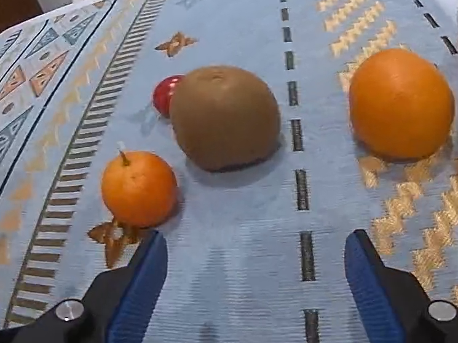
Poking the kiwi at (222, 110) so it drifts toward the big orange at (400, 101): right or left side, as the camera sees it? Left
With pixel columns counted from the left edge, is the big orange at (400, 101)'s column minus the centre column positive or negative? Positive
